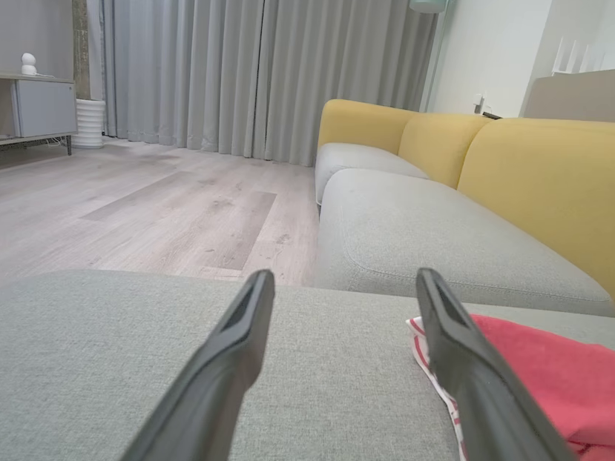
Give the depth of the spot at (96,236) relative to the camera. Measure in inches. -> about 55.4 in
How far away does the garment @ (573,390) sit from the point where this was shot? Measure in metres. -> about 0.226 m
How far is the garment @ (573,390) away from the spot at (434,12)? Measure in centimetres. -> about 343.2 cm
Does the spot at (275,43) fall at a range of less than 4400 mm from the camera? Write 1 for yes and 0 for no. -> 1
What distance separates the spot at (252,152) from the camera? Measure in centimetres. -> about 366.9 cm
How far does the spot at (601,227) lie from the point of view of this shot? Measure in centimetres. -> about 75.6 cm
